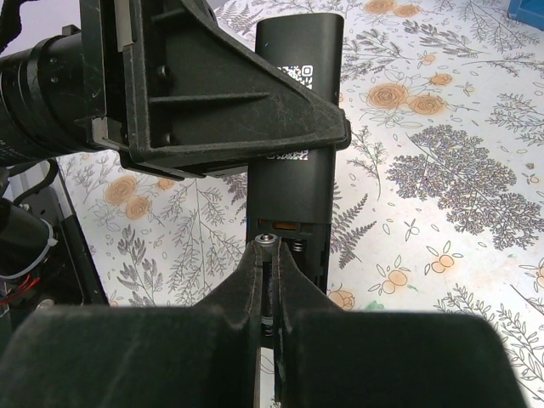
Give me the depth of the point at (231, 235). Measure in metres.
0.297 m
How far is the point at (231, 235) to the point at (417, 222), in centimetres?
15.5 cm
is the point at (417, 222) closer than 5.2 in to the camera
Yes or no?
no
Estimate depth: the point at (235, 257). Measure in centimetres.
28.3 cm
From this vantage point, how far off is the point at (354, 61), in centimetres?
38.8 cm
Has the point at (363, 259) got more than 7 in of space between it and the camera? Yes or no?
yes
